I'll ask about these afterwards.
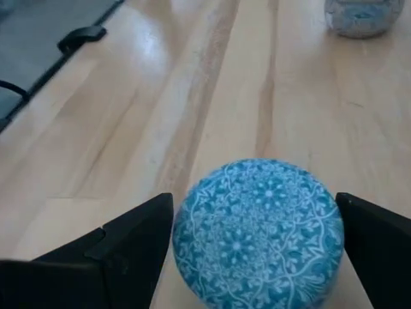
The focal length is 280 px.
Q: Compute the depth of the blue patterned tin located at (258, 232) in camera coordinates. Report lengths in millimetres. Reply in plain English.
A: It's about 94 mm away.
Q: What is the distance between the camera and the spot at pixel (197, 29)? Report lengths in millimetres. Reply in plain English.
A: 312 mm.
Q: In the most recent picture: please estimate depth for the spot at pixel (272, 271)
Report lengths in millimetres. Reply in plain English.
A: The depth is 85 mm.
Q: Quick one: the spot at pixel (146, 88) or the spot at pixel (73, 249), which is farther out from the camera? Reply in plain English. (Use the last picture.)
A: I'd go with the spot at pixel (146, 88).
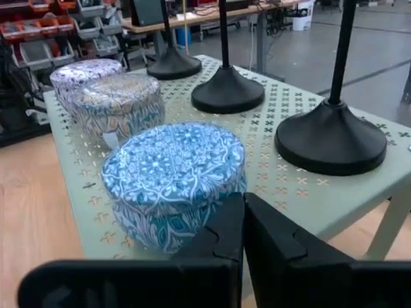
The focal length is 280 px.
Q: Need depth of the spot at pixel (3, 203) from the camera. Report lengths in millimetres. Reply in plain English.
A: 378 mm or so.
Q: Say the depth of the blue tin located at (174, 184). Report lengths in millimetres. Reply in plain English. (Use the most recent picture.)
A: Roughly 99 mm.
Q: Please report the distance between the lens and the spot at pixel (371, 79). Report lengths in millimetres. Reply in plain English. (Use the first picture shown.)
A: Maybe 193 mm.
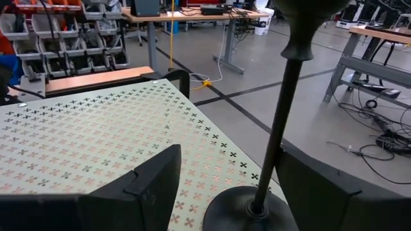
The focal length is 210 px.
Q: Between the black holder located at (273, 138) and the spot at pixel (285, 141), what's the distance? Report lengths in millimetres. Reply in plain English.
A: ~1823 mm
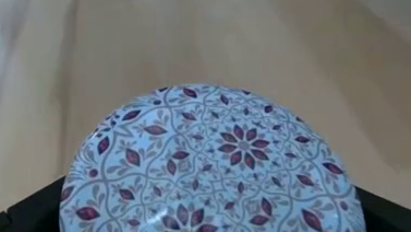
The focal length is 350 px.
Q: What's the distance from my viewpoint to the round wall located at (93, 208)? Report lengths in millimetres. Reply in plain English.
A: It's roughly 68 mm from the lens.
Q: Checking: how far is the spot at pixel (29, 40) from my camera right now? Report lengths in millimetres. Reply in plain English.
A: Close to 258 mm.
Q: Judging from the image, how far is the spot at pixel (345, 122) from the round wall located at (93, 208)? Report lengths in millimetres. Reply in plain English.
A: roughly 133 mm
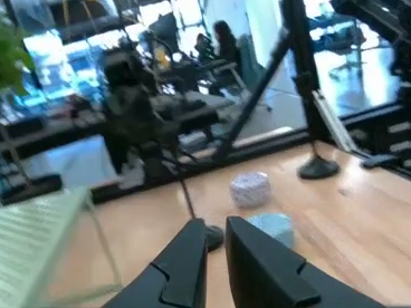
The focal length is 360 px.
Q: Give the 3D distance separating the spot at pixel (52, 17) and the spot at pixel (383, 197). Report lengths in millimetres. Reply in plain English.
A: I get 3753 mm.
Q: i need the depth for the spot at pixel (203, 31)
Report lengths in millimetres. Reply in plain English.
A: Its depth is about 4272 mm.
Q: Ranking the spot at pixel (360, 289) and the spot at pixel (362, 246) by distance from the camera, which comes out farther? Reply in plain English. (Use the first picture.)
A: Probably the spot at pixel (360, 289).
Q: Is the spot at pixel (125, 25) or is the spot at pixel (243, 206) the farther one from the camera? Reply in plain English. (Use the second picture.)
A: The farther one is the spot at pixel (125, 25).
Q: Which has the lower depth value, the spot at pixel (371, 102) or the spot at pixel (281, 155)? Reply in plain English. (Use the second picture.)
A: That would be the spot at pixel (281, 155).
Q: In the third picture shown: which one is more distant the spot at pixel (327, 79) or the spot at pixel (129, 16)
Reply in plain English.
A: The spot at pixel (327, 79).
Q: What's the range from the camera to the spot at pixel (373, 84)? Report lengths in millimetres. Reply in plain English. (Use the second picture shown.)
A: Estimated at 2694 mm.
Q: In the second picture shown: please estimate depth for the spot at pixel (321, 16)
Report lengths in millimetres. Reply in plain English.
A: It's 5207 mm away.
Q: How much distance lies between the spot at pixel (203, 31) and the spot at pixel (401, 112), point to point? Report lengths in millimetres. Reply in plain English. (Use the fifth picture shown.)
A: 3733 mm or so.
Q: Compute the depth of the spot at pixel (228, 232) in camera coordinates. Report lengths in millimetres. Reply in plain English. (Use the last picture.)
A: It's about 99 mm away.
